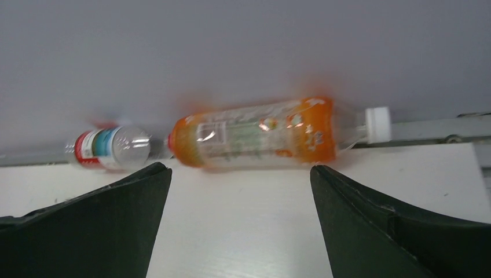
you're the gripper. is the tall orange tea bottle less than 4 cm from your fingertips? (Y/N) N
